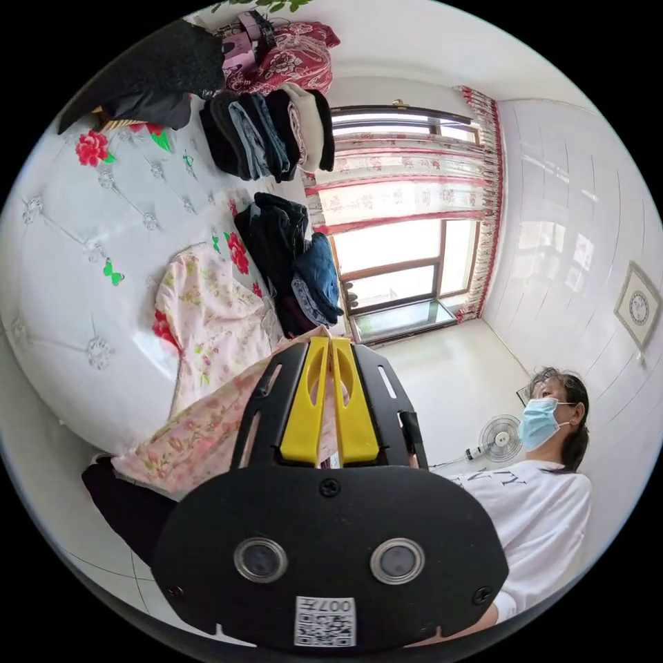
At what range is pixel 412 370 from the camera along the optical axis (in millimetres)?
2345

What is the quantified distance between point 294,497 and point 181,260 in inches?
15.35

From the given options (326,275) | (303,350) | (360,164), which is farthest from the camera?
(360,164)

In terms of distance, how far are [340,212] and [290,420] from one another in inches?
77.14

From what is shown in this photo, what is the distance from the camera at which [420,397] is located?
2085 millimetres

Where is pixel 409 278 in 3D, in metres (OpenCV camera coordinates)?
(1.026, -0.818, 2.492)

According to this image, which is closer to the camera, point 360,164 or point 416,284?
point 360,164

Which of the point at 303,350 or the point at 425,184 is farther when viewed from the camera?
the point at 425,184

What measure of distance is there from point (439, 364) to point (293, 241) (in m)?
2.357

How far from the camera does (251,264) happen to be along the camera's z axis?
62.4cm

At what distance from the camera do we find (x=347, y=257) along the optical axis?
217.7 centimetres

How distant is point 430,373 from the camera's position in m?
2.262

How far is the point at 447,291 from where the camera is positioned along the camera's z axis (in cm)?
265.5

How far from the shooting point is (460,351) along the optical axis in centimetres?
237.6

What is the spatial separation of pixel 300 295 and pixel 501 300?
2.916 m

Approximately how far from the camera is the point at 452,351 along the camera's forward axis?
7.914 ft

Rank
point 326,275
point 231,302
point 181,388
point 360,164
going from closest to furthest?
point 181,388, point 231,302, point 326,275, point 360,164

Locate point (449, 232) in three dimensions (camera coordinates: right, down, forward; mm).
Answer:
(1469, -1345, 2005)

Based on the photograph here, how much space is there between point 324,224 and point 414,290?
164.1 cm

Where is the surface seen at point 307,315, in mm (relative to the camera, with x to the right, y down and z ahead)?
(-117, -96, 832)

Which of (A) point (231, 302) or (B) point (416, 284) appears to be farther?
(B) point (416, 284)

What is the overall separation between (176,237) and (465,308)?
323.7 centimetres

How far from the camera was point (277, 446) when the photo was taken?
0.062 metres
